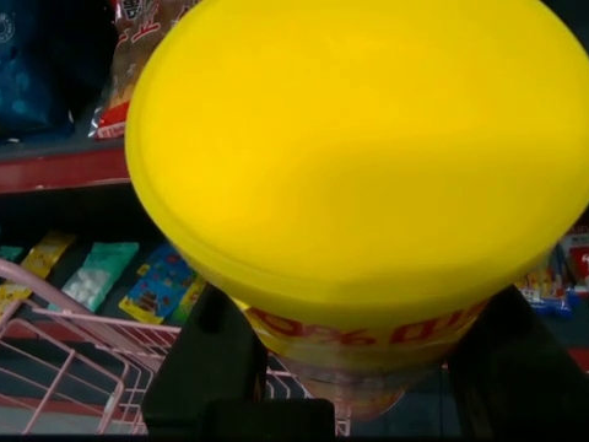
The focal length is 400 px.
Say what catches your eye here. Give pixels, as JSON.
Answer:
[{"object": "pink wire cart", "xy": [50, 356]}]

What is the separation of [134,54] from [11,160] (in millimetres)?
213

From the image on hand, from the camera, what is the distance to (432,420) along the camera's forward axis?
882 mm

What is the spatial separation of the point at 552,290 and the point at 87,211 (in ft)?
3.37

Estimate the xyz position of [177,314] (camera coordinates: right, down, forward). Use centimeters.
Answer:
(-21.9, 17.9, 76.9)

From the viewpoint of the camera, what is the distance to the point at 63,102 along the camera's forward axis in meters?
0.57

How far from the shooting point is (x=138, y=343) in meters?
0.59

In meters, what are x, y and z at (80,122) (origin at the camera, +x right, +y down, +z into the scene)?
(-0.288, -0.133, 0.561)

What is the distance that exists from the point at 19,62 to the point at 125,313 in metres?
0.50

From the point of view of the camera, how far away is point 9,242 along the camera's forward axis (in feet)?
3.80

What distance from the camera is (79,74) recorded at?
62.9 centimetres

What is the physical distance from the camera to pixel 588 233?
641 millimetres

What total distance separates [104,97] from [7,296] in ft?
2.42

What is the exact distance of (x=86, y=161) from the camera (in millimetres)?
481

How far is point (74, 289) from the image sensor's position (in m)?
0.91
